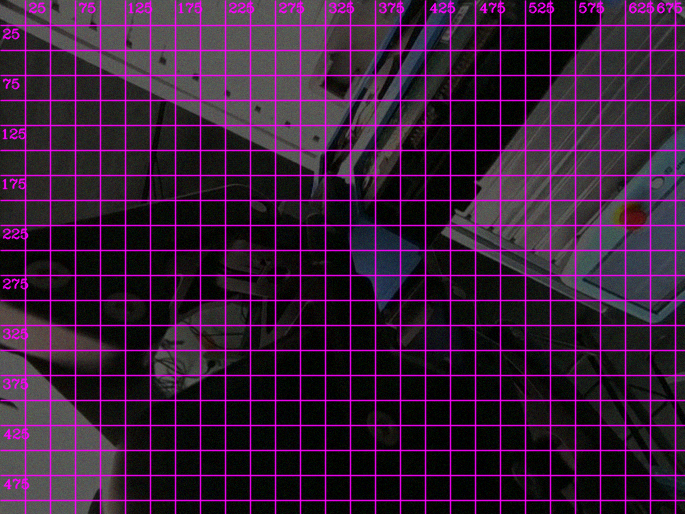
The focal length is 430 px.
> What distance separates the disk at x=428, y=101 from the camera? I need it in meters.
0.117 m
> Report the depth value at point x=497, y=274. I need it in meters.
1.638 m
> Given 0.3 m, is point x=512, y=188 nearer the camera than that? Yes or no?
no
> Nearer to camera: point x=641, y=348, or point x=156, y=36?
point x=156, y=36
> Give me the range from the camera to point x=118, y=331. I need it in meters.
0.065 m
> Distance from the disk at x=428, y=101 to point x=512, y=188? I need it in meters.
0.507 m
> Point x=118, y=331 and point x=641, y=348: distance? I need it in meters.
2.264 m
